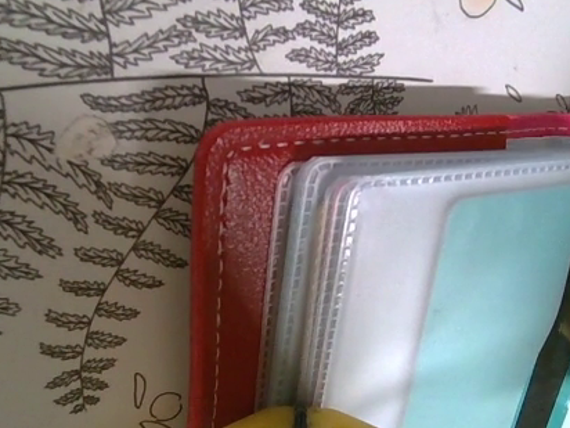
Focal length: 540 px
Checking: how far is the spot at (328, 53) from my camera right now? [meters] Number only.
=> 0.082
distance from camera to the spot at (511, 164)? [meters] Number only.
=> 0.089
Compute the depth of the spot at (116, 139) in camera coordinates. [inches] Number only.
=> 2.8
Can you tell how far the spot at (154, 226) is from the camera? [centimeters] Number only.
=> 7.8
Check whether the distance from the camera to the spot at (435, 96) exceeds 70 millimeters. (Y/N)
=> Y
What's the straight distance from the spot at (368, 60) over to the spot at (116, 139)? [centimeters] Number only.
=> 4.1
